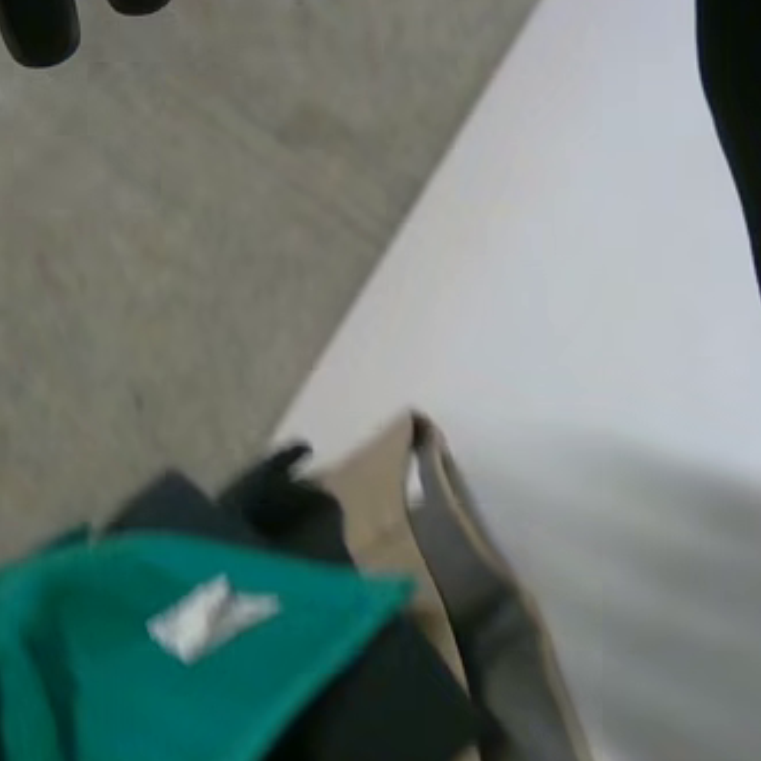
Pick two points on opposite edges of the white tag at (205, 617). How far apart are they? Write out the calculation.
True size ≈ 3.6 cm
Endpoints: (161, 644), (248, 593)
Size in the image = √((248 - 161)² + (644 - 593)²) = 101 px
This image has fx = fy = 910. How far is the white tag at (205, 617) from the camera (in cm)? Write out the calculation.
Distance = focal length · true size / size in the image = 910 · 3.6 / 101 = 32.4 cm
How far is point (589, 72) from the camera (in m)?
0.558
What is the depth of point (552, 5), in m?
0.700
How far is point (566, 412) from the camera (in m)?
0.376
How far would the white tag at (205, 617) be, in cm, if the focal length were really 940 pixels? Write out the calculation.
Distance = focal length · true size / size in the image = 940 · 3.6 / 101 = 33.5 cm
